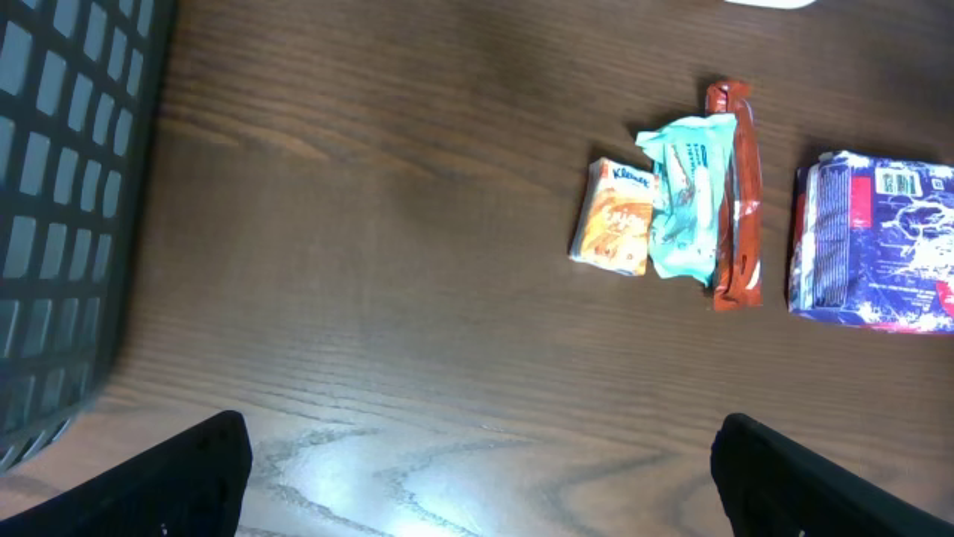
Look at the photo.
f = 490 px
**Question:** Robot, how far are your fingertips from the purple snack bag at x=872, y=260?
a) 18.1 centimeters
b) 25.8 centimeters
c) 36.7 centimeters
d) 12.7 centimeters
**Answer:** c)

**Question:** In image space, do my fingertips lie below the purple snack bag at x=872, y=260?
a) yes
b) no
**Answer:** a)

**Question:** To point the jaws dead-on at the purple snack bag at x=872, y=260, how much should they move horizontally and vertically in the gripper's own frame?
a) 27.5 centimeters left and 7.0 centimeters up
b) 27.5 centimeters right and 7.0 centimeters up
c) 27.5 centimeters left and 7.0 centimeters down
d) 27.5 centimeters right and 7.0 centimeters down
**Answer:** d)

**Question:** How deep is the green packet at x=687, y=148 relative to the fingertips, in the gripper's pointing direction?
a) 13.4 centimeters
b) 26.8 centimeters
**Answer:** b)

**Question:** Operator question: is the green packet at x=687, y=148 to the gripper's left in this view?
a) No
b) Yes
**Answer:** a)

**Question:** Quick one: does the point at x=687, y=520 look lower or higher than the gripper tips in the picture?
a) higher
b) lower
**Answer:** b)

